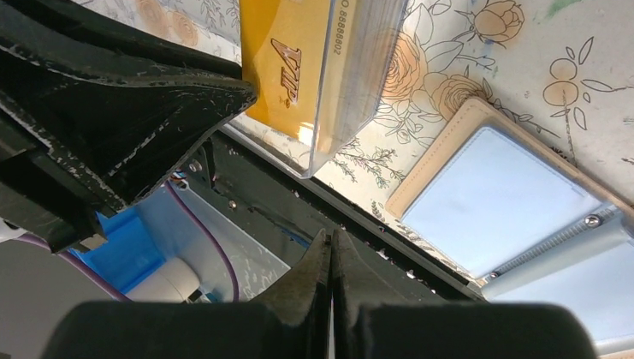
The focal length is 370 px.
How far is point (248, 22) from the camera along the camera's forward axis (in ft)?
0.527

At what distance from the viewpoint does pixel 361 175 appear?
0.829ft

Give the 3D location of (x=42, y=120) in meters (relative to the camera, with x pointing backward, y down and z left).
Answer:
(-0.115, -0.018, 0.083)

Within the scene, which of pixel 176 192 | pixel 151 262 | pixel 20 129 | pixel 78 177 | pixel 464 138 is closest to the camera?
pixel 20 129

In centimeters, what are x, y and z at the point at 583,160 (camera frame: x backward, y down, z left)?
(-15.6, -0.8, -11.7)

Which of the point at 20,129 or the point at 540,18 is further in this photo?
the point at 540,18

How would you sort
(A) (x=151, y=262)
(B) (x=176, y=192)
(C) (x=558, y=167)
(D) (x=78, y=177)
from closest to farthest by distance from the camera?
(D) (x=78, y=177)
(C) (x=558, y=167)
(B) (x=176, y=192)
(A) (x=151, y=262)

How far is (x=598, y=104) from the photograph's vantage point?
14.0cm

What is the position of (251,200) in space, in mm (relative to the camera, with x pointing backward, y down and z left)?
(-375, 21, 66)

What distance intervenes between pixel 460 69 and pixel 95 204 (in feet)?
0.544

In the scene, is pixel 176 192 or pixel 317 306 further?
pixel 176 192

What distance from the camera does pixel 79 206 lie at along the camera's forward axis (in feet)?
0.475

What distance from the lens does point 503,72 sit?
6.19 inches

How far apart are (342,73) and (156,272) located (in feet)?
2.136

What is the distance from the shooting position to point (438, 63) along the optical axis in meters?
0.174

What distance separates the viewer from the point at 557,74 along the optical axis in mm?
144

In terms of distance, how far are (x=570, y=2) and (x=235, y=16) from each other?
0.187 metres

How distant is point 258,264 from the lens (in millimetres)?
465

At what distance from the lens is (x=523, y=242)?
0.190 meters

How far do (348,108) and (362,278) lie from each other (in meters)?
0.107

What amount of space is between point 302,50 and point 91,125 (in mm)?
85

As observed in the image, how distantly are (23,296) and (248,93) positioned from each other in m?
1.379

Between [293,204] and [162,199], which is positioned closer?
[293,204]
